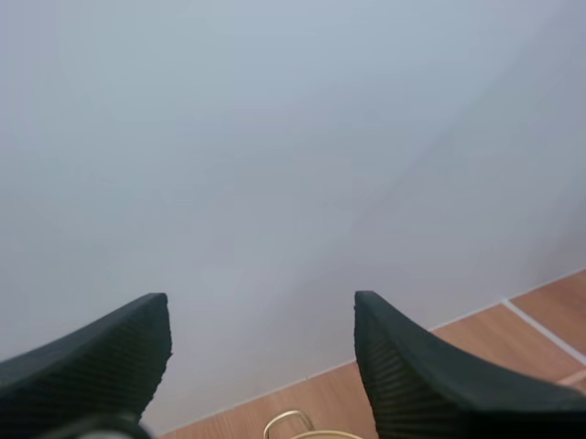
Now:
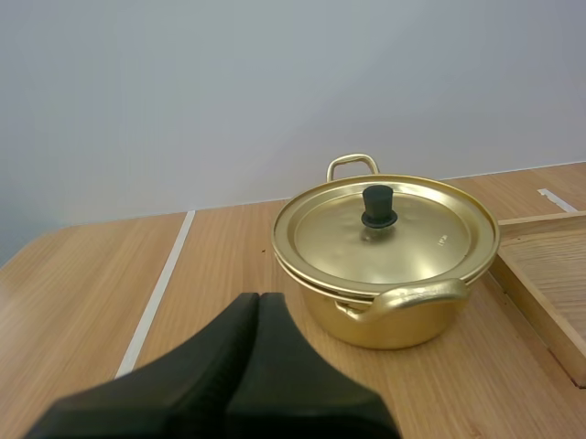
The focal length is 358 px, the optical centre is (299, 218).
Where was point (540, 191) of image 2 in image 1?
hidden
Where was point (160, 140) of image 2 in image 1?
hidden
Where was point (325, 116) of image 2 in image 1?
[248, 344]
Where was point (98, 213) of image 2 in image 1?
out of view
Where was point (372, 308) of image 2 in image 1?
out of view
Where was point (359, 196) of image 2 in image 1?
out of view
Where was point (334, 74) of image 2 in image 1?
[252, 313]
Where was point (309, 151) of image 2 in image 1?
[236, 372]
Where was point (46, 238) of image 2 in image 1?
out of view
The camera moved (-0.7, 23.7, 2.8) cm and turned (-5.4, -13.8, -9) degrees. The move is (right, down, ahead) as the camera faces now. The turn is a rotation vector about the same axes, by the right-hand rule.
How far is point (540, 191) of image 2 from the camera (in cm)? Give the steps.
Same point in image 1: hidden, so can't triangulate
Depth by eye ≈ 43.3 cm
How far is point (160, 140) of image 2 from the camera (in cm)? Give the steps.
Same point in image 1: hidden, so can't triangulate
Depth by eye ≈ 44.4 cm
